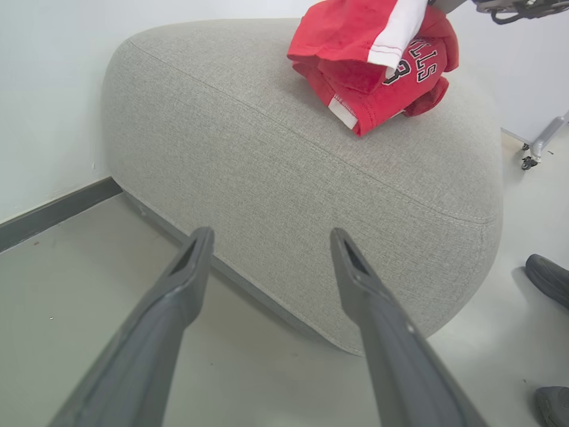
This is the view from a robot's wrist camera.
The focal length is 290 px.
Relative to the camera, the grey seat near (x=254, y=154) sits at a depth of 32 centimeters.
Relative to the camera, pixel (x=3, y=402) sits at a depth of 30 centimeters.
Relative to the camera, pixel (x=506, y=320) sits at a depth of 64 centimeters.
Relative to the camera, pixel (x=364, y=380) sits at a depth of 46 centimeters.
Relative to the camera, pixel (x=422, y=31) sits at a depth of 29 centimeters.
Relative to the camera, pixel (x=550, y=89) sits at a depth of 124 centimeters.
